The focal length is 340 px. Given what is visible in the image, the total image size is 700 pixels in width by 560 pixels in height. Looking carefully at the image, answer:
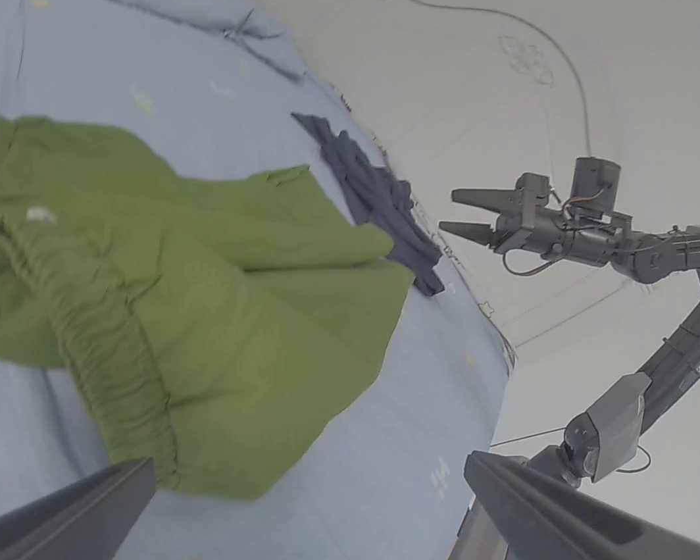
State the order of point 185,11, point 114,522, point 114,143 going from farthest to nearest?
point 185,11
point 114,143
point 114,522

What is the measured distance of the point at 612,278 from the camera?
2.609ft

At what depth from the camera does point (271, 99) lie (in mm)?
636

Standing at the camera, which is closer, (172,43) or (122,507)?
(122,507)

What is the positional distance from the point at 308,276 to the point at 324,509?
0.610 feet

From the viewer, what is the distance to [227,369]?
13.9 centimetres

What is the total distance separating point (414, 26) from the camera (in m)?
1.021

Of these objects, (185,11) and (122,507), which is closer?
(122,507)

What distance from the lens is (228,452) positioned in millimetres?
137

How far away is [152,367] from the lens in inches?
4.55

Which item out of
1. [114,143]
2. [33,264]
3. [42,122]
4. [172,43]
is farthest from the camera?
[172,43]

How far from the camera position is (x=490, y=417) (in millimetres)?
571

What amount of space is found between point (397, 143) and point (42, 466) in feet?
3.818

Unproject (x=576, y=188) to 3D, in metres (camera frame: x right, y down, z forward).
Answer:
(0.278, -0.113, 0.375)

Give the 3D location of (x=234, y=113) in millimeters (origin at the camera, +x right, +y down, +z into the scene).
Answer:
(-169, -255, 469)

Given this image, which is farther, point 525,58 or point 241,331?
point 525,58

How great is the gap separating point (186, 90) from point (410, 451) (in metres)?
0.534

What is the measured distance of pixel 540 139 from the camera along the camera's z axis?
0.870 m

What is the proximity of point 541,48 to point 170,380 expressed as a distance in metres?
1.195

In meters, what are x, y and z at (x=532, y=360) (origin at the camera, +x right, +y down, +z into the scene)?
(0.511, 0.216, 0.882)

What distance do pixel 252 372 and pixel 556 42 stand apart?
1180 millimetres

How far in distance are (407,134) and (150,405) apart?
1124 millimetres

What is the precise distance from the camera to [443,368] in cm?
51.6
